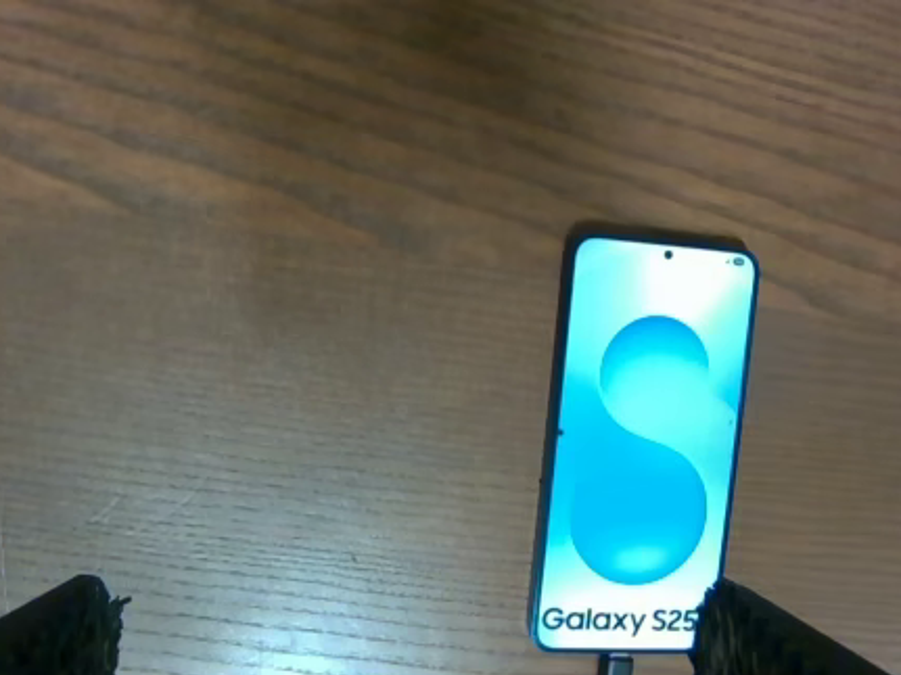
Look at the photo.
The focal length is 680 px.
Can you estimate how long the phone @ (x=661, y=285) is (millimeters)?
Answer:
It comes to about 161 mm.
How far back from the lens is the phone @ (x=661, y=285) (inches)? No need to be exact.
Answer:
It's 10 in away.
